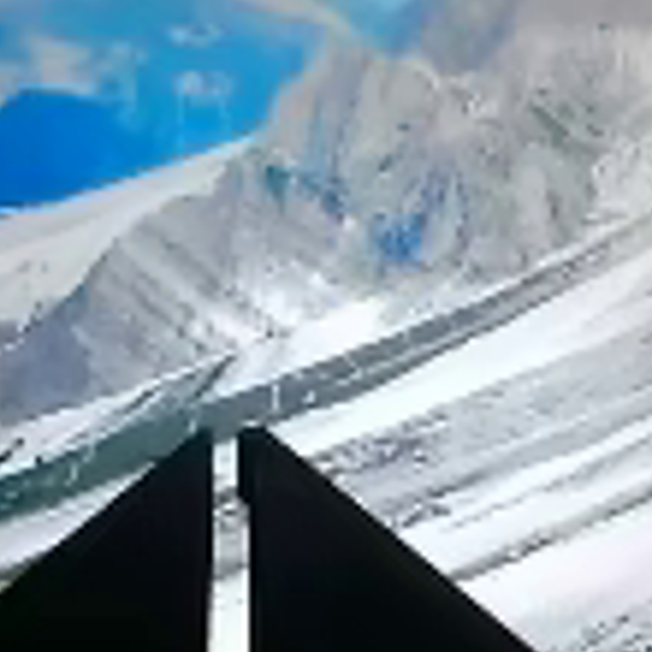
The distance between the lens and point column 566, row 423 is 0.518 metres.
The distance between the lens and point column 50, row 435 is 0.530 metres.
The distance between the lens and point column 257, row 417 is 0.526 metres.
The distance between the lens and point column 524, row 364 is 0.525 metres.
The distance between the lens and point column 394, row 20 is 0.562 metres.
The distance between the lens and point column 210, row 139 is 0.556 metres.
